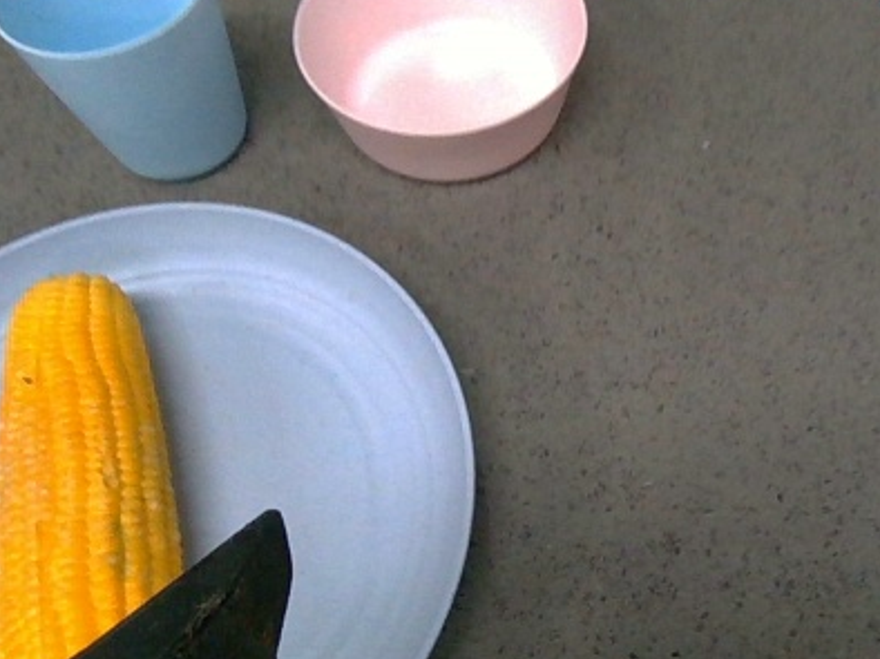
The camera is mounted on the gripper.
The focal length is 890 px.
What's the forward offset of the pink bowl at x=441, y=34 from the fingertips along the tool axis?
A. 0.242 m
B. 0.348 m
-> B
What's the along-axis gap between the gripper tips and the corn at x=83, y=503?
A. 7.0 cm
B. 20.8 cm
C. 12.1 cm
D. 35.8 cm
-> C
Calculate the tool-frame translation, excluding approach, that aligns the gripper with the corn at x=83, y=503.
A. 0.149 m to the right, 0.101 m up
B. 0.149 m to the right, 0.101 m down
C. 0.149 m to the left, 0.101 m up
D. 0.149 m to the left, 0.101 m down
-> D
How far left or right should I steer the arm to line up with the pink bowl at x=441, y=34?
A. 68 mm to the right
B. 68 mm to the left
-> B
